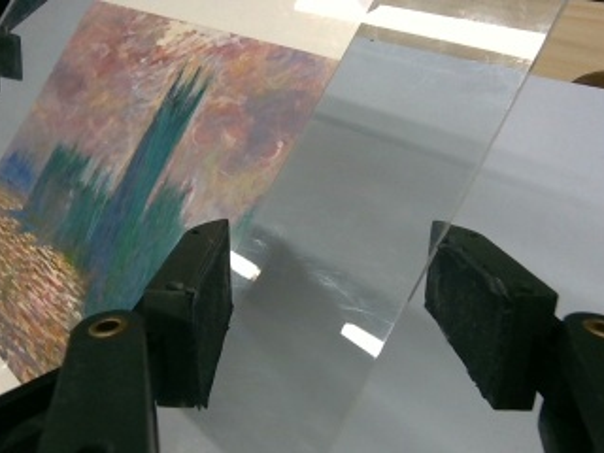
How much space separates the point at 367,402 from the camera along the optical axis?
17.9cm

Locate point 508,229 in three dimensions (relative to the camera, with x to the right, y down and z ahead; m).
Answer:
(0.100, 0.001, 0.199)

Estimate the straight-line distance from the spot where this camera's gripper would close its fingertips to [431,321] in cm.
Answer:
9.9

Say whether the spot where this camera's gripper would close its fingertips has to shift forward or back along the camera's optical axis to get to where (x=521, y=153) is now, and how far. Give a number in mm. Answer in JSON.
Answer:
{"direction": "forward", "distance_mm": 104}

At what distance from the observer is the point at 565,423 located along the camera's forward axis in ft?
0.212

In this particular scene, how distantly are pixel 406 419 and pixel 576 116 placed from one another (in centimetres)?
17.8

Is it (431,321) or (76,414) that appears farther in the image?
(431,321)

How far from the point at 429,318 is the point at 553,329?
123 millimetres

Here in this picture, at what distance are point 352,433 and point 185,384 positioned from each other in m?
0.125

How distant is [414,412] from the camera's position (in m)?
0.172

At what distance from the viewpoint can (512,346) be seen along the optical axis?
71mm

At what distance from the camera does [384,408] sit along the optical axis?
0.577 ft

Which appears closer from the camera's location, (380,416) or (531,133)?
(380,416)

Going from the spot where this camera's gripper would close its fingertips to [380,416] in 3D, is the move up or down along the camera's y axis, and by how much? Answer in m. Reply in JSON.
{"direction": "down", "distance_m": 0.074}

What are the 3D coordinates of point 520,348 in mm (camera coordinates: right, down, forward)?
(37, 21, 71)

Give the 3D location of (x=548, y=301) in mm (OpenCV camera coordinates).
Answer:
(40, 12, 68)

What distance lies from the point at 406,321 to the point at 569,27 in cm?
23.5

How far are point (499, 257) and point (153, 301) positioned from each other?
6.5 centimetres

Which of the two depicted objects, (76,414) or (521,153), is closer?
(76,414)

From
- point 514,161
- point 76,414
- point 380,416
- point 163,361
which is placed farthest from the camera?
point 514,161

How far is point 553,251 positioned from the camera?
0.618ft

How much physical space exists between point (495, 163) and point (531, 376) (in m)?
0.169

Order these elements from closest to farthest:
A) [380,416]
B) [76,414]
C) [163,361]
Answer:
[76,414]
[163,361]
[380,416]

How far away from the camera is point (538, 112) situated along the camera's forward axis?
225 millimetres

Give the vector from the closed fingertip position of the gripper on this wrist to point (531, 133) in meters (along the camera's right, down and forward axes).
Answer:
(0.116, -0.056, 0.108)

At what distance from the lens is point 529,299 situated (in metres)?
0.068

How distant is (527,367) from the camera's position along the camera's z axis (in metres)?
0.072
